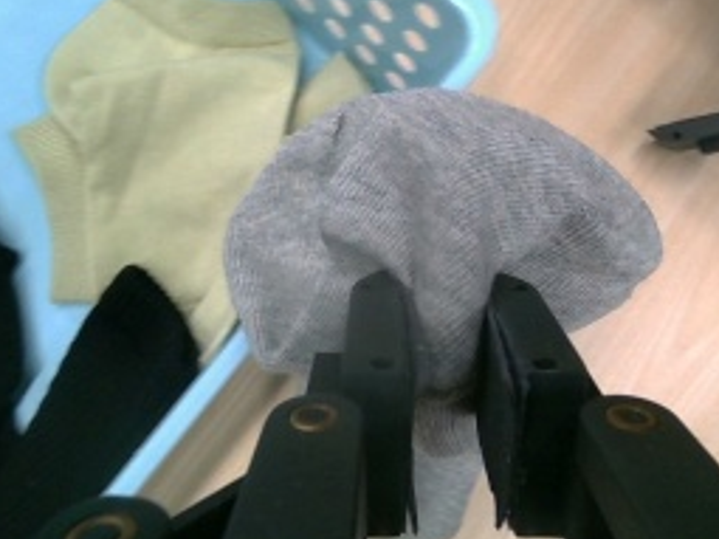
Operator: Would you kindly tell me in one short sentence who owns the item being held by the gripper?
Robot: I'm sorry, but the photo can't show who owns it.
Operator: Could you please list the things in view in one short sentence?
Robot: I can see a grey sock held by black gripper jaws, a yellow-green sock, black fabric, a light blue perforated basket, and a dark object on a wood-look surface.
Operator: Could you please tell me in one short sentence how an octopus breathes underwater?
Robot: An octopus breathes by using gills to take oxygen from the water.
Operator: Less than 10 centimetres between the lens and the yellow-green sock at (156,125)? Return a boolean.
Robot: false
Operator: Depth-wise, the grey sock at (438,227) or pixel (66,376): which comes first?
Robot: the grey sock at (438,227)
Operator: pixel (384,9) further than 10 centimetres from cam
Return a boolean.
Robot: true
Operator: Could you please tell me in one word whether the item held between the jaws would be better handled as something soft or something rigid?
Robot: Soft
